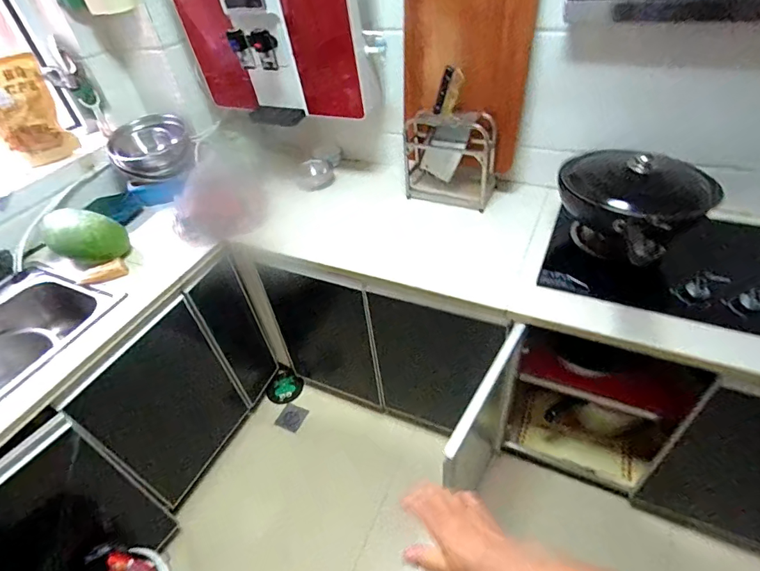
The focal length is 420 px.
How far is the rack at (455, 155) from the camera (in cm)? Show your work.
Endpoints: (457, 111), (457, 206)
True size ≈ 27.3 cm
Size in pixels = 206 − 111 = 95 px
Depth = focal length × true size / size in pixels = 420 × 27.3 / 95 = 120.7 cm
